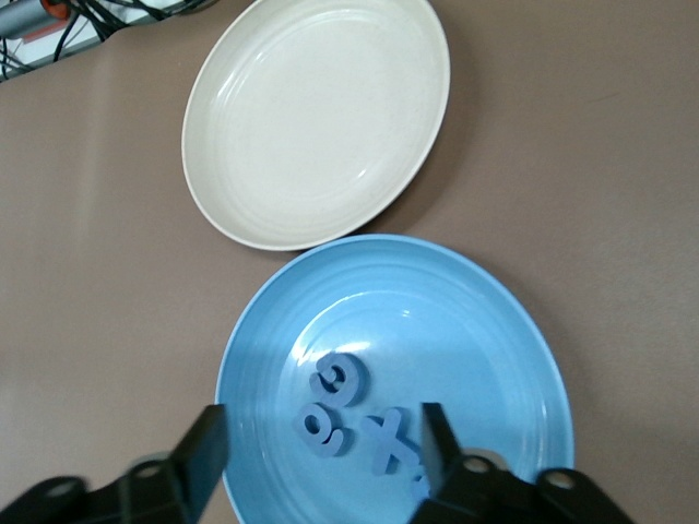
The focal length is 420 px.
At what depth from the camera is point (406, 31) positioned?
0.879 feet

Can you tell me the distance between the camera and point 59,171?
414mm

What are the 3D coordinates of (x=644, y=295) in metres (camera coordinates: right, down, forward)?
(0.141, 0.015, 0.202)

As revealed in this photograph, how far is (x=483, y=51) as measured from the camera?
10.05 inches

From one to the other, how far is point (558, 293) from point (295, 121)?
0.205 m

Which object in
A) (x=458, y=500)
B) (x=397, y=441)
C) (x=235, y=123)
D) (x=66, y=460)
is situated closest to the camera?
(x=458, y=500)

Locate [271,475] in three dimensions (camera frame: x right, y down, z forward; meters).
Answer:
(-0.049, 0.128, 0.253)

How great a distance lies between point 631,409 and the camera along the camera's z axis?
196 millimetres

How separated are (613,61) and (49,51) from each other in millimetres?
537

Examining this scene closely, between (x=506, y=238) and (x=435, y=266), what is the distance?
4.4 cm

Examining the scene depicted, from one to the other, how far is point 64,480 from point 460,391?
17.6cm

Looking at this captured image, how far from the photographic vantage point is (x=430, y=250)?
0.221 metres

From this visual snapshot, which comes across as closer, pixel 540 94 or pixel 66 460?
pixel 540 94

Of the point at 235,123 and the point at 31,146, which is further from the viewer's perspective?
the point at 31,146

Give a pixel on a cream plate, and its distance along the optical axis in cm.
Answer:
(251,153), 31.0 cm

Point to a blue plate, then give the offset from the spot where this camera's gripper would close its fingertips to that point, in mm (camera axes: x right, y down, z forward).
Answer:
(480, 328), offset (77, -26, 55)

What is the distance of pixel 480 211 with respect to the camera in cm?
24.0

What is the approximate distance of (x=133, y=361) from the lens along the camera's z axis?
330 millimetres

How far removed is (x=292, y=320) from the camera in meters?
0.265
